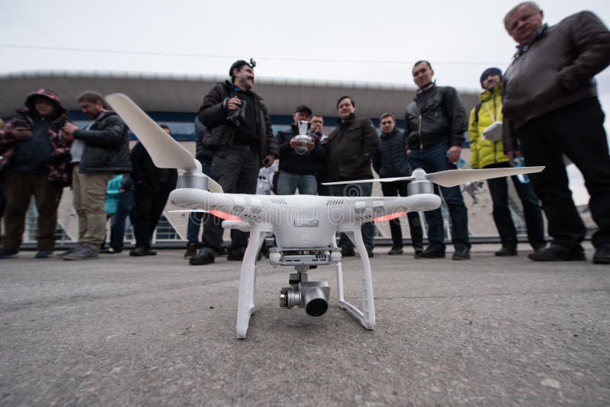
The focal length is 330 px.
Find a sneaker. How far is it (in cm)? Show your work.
Location: (558, 254)
Endpoints: (528, 254), (584, 253)
Apparent size = √((584 - 528)² + (254 - 253)²) = 56 px
Real size ≈ 34.6 cm
Depth = focal length × real size / apparent size = 330 × 34.6 / 56 = 203.9 cm
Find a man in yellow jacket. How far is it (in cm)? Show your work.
Location: (499, 159)
Endpoints: (485, 69), (515, 254)
Apparent size = √((515 - 485)² + (254 - 69)²) = 187 px
Real size ≈ 151.0 cm
Depth = focal length × real size / apparent size = 330 × 151.0 / 187 = 266.5 cm
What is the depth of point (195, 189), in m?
0.83
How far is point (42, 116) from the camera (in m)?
2.75
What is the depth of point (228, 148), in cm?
219.8
